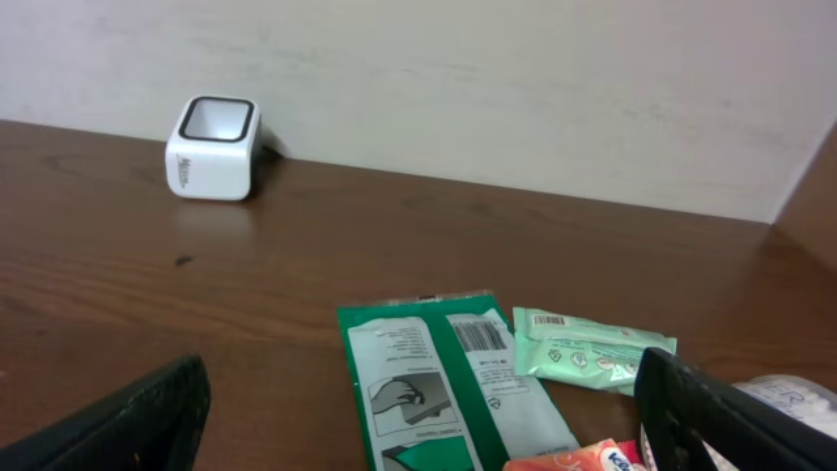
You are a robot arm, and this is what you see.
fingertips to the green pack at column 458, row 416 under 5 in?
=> No
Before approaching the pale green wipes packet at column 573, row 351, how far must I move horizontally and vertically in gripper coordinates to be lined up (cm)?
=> Right 11.7 cm, down 13.9 cm
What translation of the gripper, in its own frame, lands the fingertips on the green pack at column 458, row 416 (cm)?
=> Right 2.7 cm, down 14.3 cm, forward 12.2 cm
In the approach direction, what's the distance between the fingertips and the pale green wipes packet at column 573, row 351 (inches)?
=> 7.0 in
